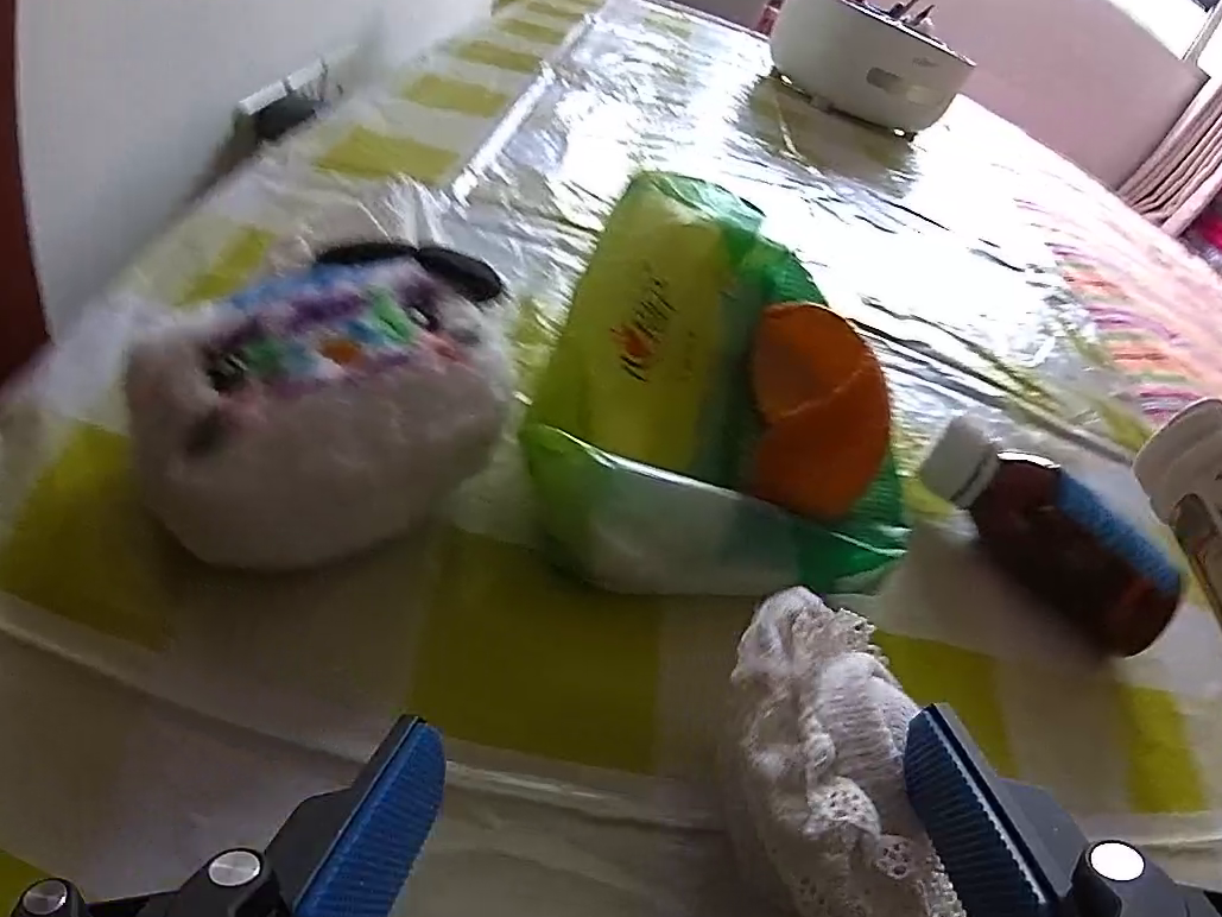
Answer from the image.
<question>Give the 3D distance separating the orange located at (818, 409) and the fluffy white pouch located at (320, 421). Report lengths in cm. Round it. Just the number.</question>
<answer>11</answer>
<question>Measure the width of the orange from the image. Report lengths in cm. Round it. Just the number.</question>
<answer>4</answer>
<question>Estimate the actual length of the orange. Report lengths in cm. Round it. Just the number.</question>
<answer>6</answer>
<question>What depth would a depth sensor at the camera report for the green tissue pack? Report lengths in cm. Round it. Just the number.</question>
<answer>18</answer>
<question>Order the blue label and the checked tablecloth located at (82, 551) by distance to the camera: which is closest?</question>
<answer>checked tablecloth</answer>
